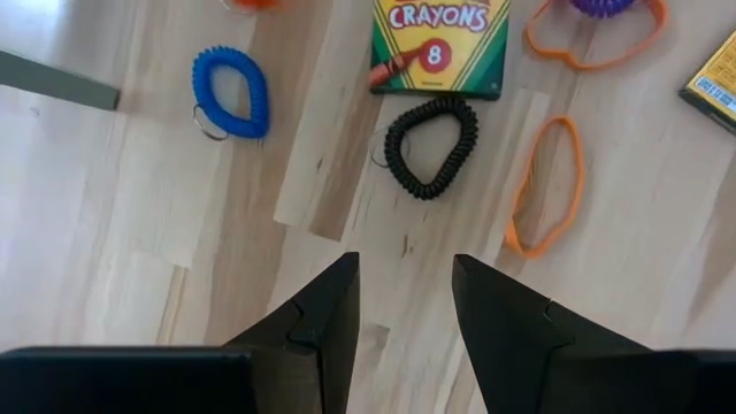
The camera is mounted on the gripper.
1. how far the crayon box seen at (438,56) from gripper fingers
Something like 13.5 cm.
